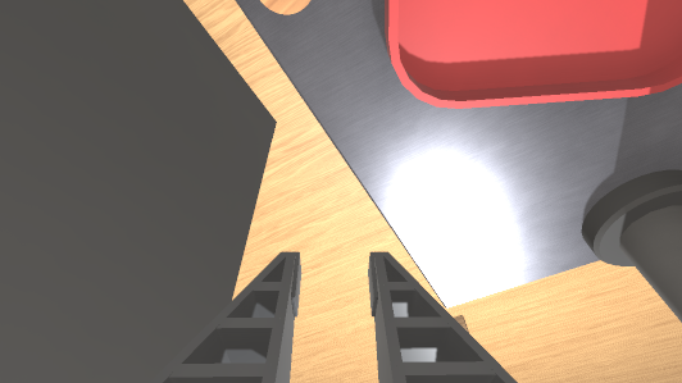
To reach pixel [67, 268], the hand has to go left.
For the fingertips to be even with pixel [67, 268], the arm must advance 17.2 cm.
